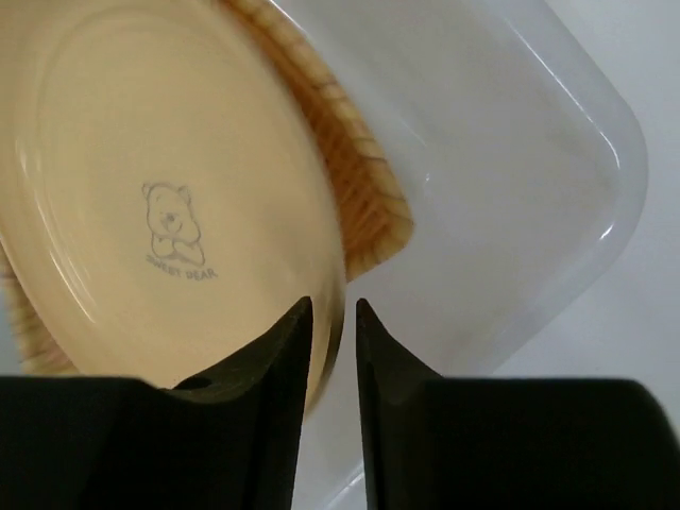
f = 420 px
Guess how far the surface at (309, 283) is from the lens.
16.3 cm.
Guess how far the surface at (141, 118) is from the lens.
17.6 cm.
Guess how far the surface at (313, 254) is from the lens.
16.1 cm.
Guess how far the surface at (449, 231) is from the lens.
22.0 cm.
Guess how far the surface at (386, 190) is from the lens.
21.7 cm.
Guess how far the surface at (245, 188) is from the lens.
16.8 cm.
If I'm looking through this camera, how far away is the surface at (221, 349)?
18.6 cm.
